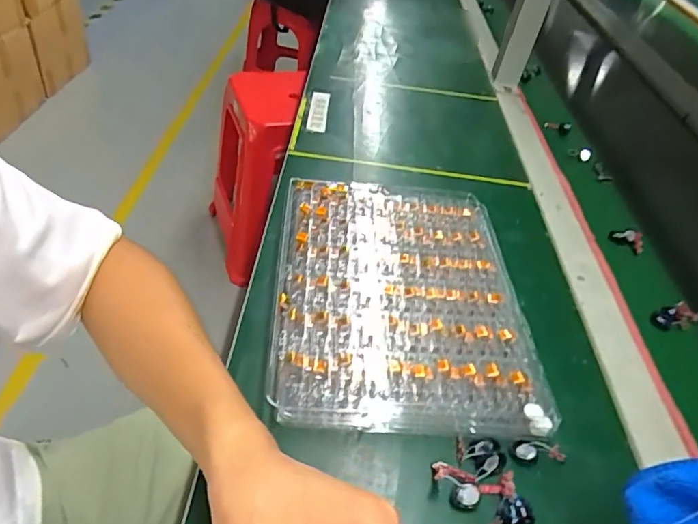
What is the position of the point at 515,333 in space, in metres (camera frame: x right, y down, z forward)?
(0.132, 0.056, 0.398)

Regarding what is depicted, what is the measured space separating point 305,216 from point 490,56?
2.419 feet

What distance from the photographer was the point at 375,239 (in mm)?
465

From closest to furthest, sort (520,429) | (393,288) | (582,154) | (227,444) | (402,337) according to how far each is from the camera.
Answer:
1. (227,444)
2. (520,429)
3. (402,337)
4. (393,288)
5. (582,154)

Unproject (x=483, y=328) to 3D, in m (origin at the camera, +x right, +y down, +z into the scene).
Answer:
(0.107, 0.053, 0.398)

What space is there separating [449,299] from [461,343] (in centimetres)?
4.5

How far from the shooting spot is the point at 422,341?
38.0 cm

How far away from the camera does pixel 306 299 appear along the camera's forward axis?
0.40m

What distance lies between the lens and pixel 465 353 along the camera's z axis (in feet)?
1.25

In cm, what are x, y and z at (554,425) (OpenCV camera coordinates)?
(14.3, 11.4, 35.2)

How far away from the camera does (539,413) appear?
0.35 metres

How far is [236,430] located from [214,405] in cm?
2.2

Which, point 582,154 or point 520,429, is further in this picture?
point 582,154

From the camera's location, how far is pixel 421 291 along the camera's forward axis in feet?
1.39

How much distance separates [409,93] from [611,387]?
53.7cm

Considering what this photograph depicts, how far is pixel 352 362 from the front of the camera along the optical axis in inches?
14.32

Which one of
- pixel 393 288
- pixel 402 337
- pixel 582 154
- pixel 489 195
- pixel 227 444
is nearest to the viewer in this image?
pixel 227 444

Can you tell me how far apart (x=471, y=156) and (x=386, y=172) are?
0.13 m

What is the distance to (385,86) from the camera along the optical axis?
810 millimetres

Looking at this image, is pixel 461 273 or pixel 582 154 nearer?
pixel 461 273

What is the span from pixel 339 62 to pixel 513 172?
1.230 feet

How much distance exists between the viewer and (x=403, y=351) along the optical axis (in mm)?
374
